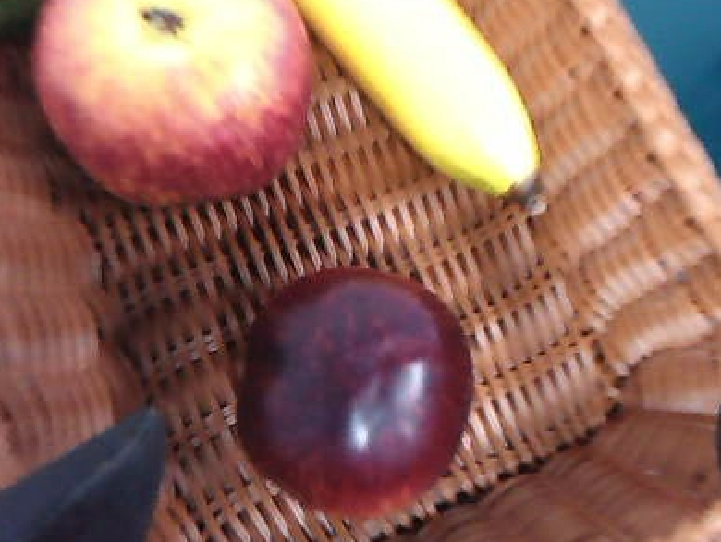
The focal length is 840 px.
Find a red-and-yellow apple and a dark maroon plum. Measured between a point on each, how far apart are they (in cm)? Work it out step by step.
Red-and-yellow apple: pixel (174, 65), depth ≈ 19.9 cm
Dark maroon plum: pixel (354, 394), depth ≈ 18.7 cm
Difference in the image plane ≈ 8.7 cm
Depth difference = 19.9 - 18.7 = 1.2 cm
Total distance = √(difference in the image plane² + depth difference²) = √(8.7² + 1.2²) = 8.8 cm
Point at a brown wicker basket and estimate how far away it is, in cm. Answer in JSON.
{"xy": [63, 307], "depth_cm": 22.5}
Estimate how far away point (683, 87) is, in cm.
30.4
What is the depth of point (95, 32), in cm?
19.9
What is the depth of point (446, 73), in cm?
24.0
